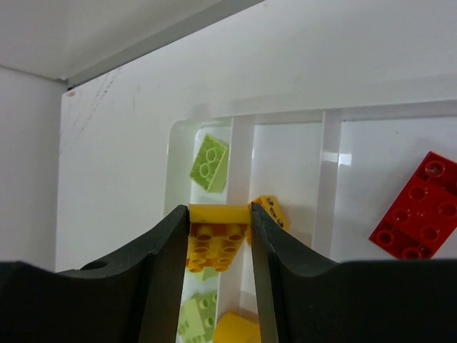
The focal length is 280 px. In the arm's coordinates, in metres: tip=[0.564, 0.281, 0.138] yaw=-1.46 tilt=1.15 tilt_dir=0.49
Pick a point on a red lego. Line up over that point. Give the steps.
Red lego: at (418, 223)
Spot straight below the gripper: (220, 210)
Offset right in the picture ≈ 0.077 m
Offset up in the picture ≈ -0.010 m
Picture right, in the arm's axes = (cos(yaw), sin(yaw)) = (cos(-1.46), sin(-1.46)) = (0.111, -0.994)
Picture up, in the arm's axes = (-sin(yaw), cos(yaw)) = (0.994, 0.111)
Move = offset right * picture right + offset up * picture up = 0.077 * (0.111, -0.994) + (-0.010) * (0.994, 0.111) = (-0.001, -0.078) m
New position = tip + move = (0.564, 0.281) + (-0.001, -0.078) = (0.563, 0.203) m
Distance to move = sqrt((-0.001)^2 + (-0.078)^2) = 0.078 m
Lined up before the move (within 0.02 m)? 0.078 >= 0.02, so no
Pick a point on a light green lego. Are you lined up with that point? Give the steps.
Light green lego: at (208, 171)
Spot straight below the gripper: (220, 210)
Offset right in the picture ≈ -0.083 m
Offset up in the picture ≈ 0.036 m
Picture right, in the arm's axes = (cos(yaw), sin(yaw)) = (cos(-1.46), sin(-1.46)) = (0.111, -0.994)
Picture up, in the arm's axes = (-sin(yaw), cos(yaw)) = (0.994, 0.111)
Move = offset right * picture right + offset up * picture up = -0.083 * (0.111, -0.994) + 0.036 * (0.994, 0.111) = (0.027, 0.086) m
New position = tip + move = (0.564, 0.281) + (0.027, 0.086) = (0.591, 0.367) m
Distance to move = sqrt(0.027^2 + 0.086^2) = 0.090 m
Lined up (within 0.02 m)? 0.090 >= 0.02, so no
